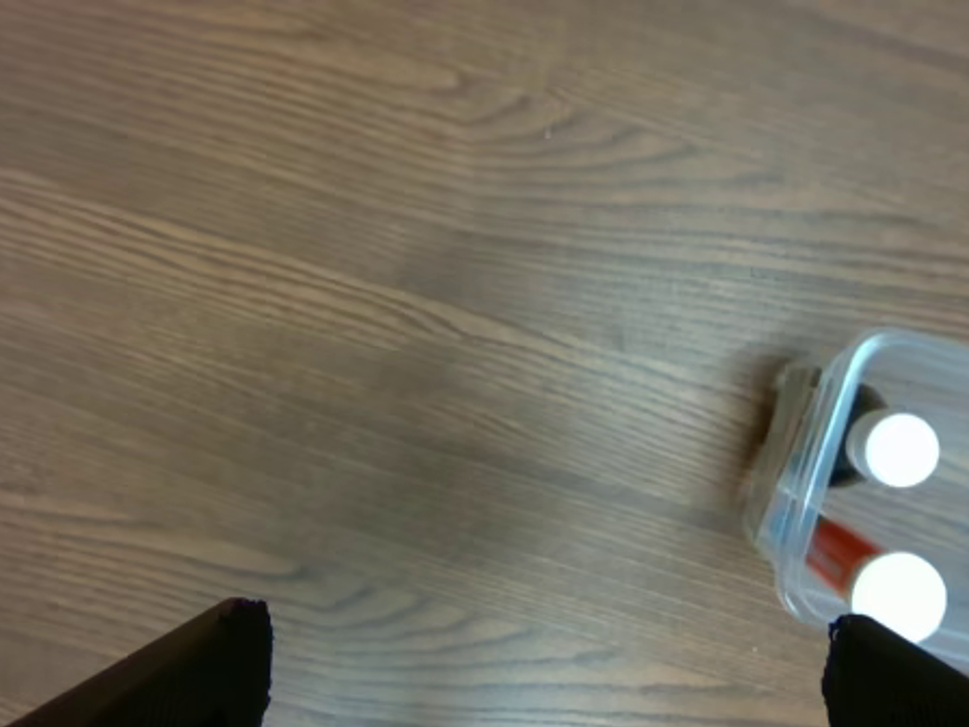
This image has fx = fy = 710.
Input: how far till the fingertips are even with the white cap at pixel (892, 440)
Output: 17.2cm
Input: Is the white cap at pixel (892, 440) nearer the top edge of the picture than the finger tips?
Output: Yes
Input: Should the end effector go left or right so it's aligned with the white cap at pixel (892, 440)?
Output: Right
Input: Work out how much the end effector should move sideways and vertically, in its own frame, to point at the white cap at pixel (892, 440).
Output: Right 13.9cm; down 6.9cm
